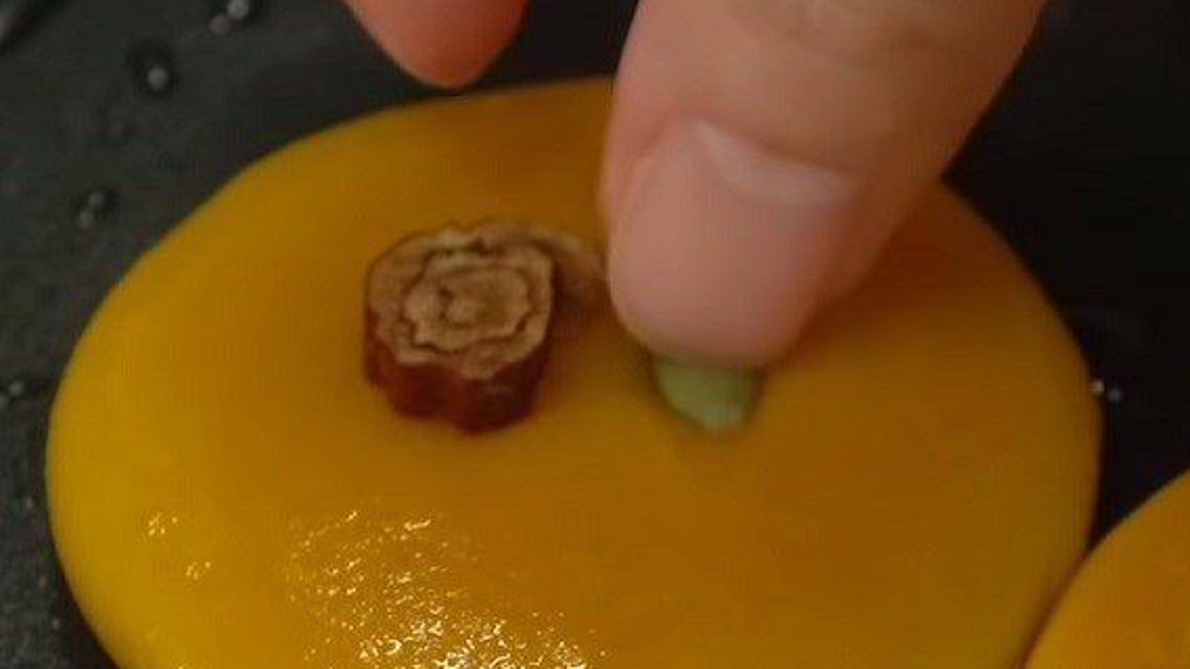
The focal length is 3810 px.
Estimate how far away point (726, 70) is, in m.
0.22
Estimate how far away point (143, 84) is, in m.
0.29
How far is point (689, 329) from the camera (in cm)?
24.1
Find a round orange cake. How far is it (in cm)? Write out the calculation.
Location: (559, 525)
Edges: (49, 458), (1061, 575)
Span in the image = √((1061 - 49)² + (575 - 458)²) = 1019 px
True span ≈ 6.4 cm
Depth = focal length × true span / span in the image = 3810 × 6.4 / 1019 = 23.9 cm
